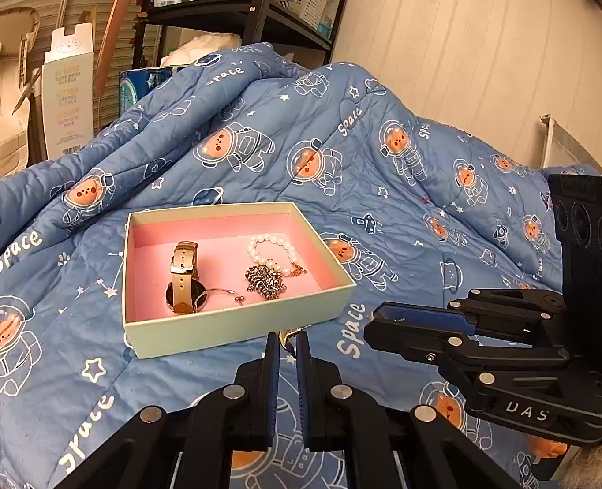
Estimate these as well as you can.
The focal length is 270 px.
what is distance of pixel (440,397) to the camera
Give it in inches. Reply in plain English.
Pixel (440,397) is at a depth of 8.5 in.
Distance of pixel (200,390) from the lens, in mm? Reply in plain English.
From the viewpoint of this photo, pixel (200,390) is 171 mm away.
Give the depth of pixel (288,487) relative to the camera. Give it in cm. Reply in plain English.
Along the camera's viewing axis, pixel (288,487) is 12.5 cm out.
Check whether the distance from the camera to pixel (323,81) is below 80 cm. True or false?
true
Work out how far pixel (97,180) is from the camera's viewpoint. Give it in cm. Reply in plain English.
The z-distance from the camera to pixel (97,180) is 26.3 cm.
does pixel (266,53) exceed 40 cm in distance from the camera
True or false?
true
